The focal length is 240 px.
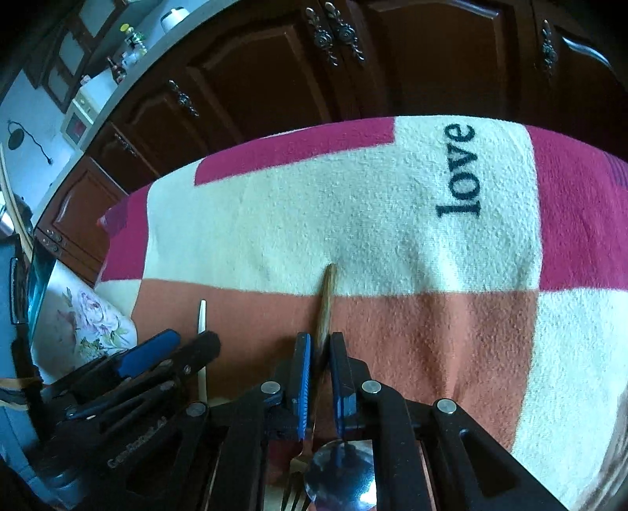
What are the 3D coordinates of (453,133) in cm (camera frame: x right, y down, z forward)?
(7.5, -7.9, 9.8)

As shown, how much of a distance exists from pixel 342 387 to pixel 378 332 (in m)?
0.051

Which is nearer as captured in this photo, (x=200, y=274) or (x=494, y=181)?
(x=494, y=181)

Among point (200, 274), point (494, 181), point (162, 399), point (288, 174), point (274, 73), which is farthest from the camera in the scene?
point (274, 73)

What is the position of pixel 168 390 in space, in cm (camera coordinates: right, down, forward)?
(-5.9, 4.5, 7.6)

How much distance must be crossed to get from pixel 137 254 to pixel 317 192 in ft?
0.765

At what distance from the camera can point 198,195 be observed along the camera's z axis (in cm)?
17.6

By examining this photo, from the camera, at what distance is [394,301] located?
0.120 metres

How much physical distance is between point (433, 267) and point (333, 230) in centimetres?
5.9

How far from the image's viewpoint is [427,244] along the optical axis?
0.111m

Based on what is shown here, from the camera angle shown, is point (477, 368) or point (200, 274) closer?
point (477, 368)

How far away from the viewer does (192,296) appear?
17.8cm

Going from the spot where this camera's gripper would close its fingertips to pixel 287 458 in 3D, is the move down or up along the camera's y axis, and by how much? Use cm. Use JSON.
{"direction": "down", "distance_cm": 6.0}

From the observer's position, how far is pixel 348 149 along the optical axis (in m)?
0.124

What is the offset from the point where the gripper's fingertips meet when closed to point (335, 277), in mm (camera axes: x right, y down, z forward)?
(10, -37, 7)

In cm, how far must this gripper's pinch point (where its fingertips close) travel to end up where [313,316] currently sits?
1.8

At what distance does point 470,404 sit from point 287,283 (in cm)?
12.3

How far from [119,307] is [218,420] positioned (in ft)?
0.882

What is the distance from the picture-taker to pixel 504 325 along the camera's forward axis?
9.1 cm

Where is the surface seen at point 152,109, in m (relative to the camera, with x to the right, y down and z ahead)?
(-0.491, -0.506, 0.461)

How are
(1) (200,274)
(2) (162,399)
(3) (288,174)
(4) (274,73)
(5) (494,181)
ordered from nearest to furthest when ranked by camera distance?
(2) (162,399), (5) (494,181), (3) (288,174), (1) (200,274), (4) (274,73)

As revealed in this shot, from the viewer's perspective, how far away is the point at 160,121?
0.507m

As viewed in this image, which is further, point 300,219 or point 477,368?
point 300,219

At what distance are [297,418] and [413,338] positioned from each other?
70 mm

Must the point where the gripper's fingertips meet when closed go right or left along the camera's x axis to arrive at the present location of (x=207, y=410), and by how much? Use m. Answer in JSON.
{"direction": "left", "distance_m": 0.036}

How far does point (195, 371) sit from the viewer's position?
0.386ft

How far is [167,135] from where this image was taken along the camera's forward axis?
0.560 m
